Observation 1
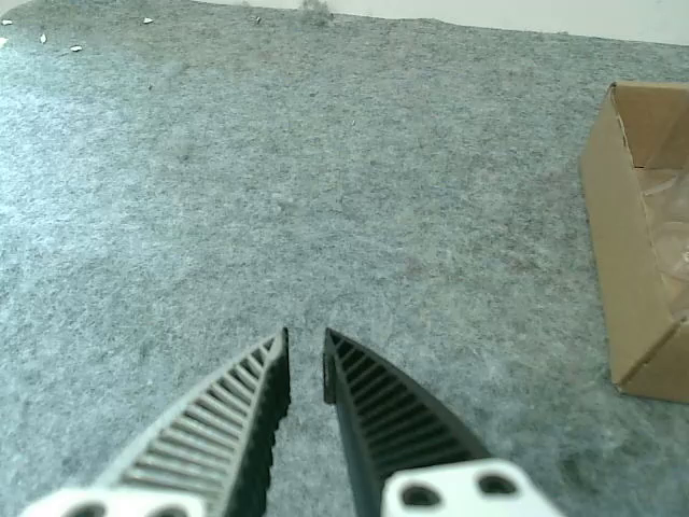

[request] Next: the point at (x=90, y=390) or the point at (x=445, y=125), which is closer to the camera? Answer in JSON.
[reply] {"result": "point at (x=90, y=390)"}
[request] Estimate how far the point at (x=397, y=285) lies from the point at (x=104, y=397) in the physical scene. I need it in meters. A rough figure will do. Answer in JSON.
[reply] {"result_m": 0.14}
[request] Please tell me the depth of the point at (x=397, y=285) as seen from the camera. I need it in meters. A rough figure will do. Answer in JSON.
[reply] {"result_m": 0.23}
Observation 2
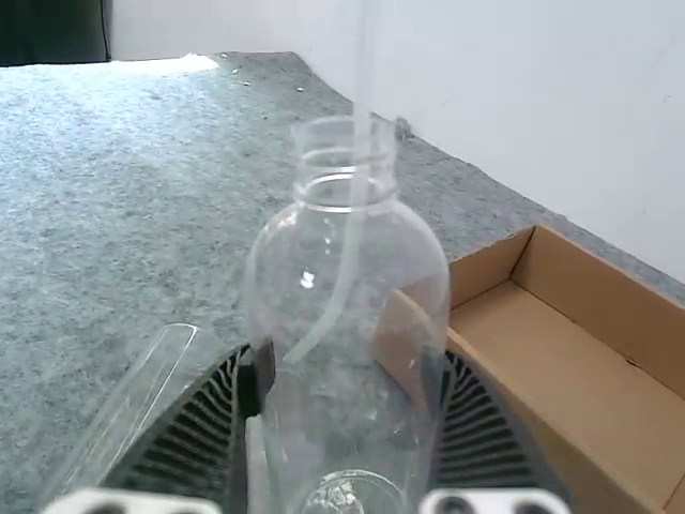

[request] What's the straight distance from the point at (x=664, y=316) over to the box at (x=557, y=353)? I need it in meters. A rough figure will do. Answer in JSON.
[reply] {"result_m": 0.06}
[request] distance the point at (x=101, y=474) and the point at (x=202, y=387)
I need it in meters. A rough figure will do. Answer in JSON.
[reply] {"result_m": 0.13}
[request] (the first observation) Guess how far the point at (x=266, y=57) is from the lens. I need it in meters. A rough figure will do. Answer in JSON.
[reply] {"result_m": 0.35}
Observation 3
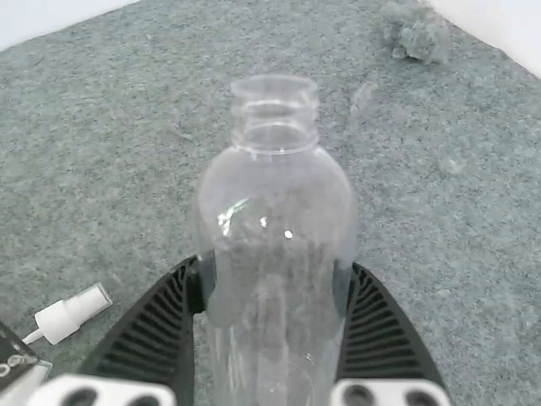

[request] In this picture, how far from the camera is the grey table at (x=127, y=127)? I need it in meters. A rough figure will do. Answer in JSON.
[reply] {"result_m": 0.35}
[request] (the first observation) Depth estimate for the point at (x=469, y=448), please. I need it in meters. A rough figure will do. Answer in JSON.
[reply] {"result_m": 0.09}
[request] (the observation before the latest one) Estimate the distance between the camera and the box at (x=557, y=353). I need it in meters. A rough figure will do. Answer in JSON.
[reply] {"result_m": 0.30}
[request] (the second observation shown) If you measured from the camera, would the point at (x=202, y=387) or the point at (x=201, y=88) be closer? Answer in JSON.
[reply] {"result": "point at (x=202, y=387)"}
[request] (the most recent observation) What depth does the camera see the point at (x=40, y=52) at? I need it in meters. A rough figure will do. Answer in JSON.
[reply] {"result_m": 0.41}
